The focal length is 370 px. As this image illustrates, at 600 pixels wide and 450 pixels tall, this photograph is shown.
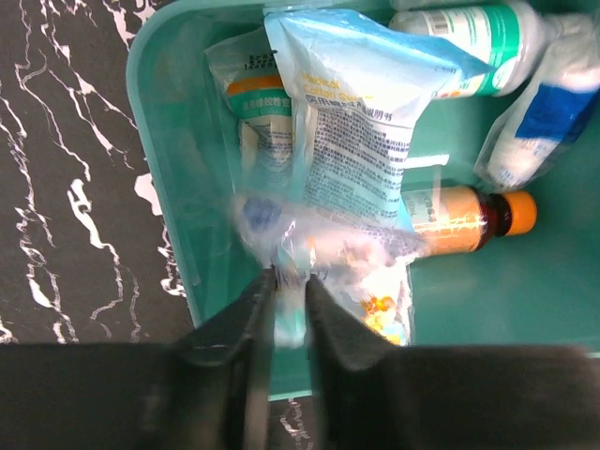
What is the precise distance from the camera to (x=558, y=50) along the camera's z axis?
170mm

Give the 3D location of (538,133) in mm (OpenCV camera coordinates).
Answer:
(132, -51, 196)

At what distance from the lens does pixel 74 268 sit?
27.1 cm

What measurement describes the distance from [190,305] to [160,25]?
9.3cm

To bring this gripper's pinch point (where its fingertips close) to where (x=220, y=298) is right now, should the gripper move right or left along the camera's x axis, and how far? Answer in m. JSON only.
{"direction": "left", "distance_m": 0.031}

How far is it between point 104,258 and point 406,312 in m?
0.22

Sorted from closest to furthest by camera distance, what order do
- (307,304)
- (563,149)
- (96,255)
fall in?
1. (307,304)
2. (563,149)
3. (96,255)

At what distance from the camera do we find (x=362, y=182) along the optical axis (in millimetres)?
169

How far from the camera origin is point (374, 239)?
13.6 cm

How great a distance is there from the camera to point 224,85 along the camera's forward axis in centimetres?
20.0

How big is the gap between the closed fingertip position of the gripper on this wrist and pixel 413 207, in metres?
0.11

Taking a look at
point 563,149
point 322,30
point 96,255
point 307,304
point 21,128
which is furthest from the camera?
point 96,255

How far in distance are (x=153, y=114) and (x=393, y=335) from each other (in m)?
0.12

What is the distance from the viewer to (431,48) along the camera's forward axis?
14.5cm

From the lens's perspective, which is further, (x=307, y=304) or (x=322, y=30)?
(x=322, y=30)

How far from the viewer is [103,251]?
0.27 m

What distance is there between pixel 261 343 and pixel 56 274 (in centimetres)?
24.9

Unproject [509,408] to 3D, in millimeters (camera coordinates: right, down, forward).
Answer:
(18, 15, 30)

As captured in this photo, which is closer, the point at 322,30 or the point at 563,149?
the point at 322,30

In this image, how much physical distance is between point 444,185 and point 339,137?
0.12 metres

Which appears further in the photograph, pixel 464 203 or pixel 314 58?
pixel 464 203

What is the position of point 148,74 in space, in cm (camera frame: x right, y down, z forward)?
(-4.2, -4.5, 10.7)

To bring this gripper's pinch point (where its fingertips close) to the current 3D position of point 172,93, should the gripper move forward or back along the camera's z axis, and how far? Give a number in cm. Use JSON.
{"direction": "back", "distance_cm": 1.8}

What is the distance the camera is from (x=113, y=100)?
8.69 inches

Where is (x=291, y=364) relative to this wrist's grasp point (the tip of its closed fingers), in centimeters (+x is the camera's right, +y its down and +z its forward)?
(0.1, 4.6, 2.6)

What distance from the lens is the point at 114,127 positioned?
228 millimetres

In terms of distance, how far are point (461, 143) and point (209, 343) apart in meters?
0.23
